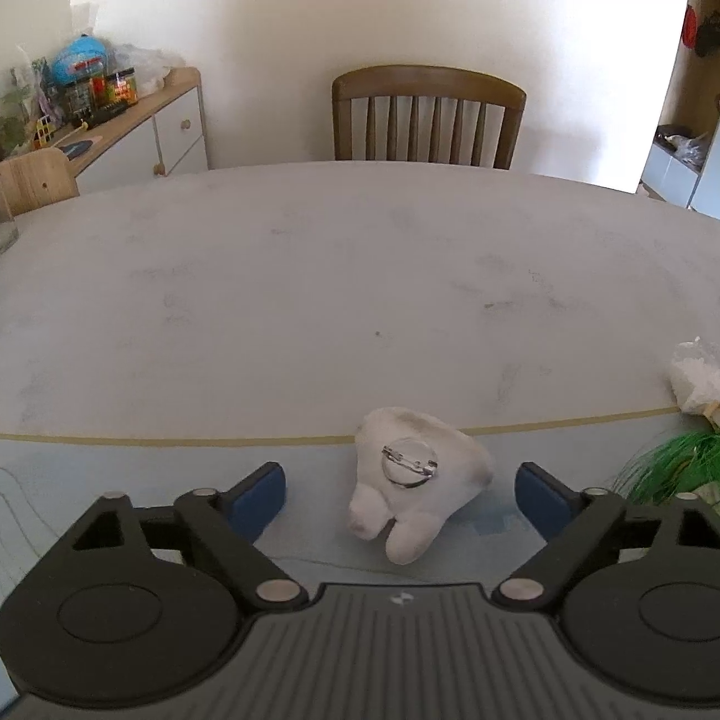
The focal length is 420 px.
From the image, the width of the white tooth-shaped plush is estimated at two inches.
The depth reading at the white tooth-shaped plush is six inches.
